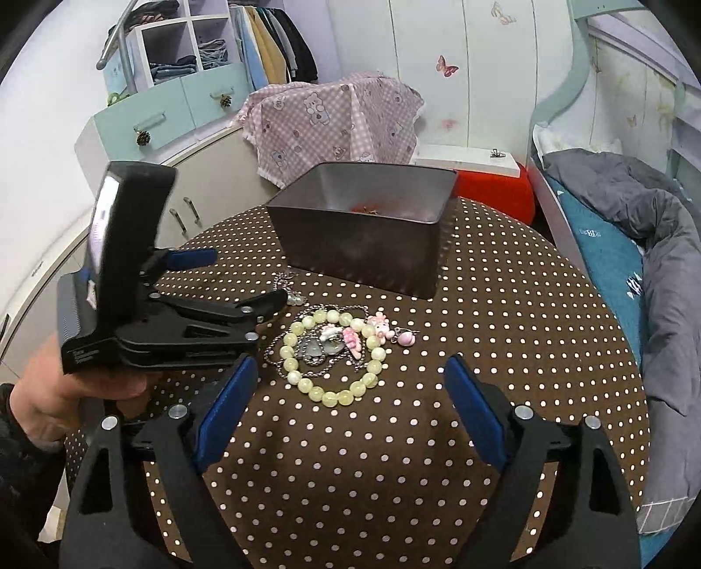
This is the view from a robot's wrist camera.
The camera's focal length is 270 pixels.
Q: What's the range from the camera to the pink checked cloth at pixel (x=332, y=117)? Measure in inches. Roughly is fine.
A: 32
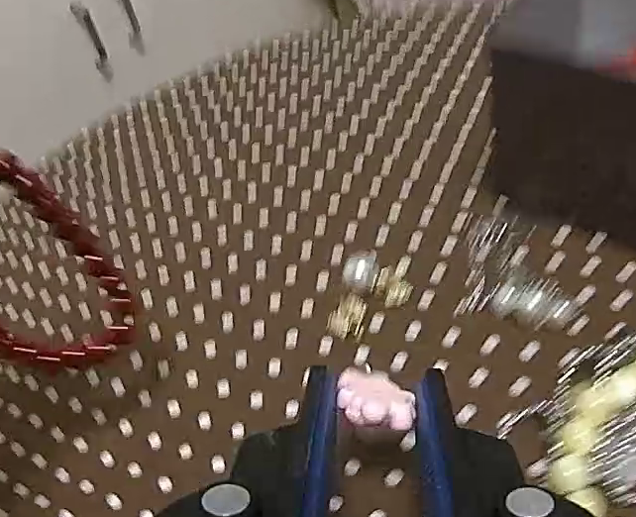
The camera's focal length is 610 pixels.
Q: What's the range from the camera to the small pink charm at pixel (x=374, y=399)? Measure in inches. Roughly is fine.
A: 5
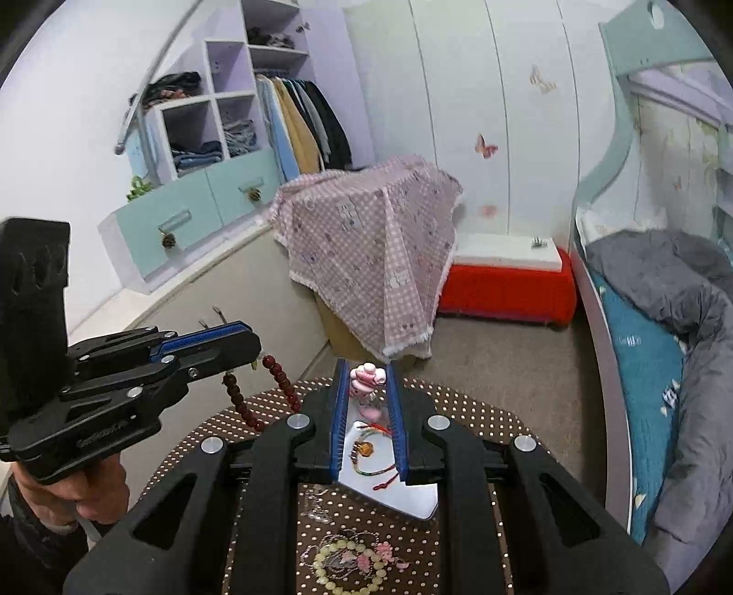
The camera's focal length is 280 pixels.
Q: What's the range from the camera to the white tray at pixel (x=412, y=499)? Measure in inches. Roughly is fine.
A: 9
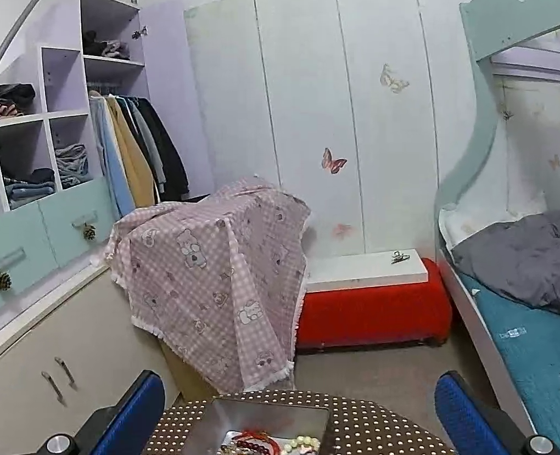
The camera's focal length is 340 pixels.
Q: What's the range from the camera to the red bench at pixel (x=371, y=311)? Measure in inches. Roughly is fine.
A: 56
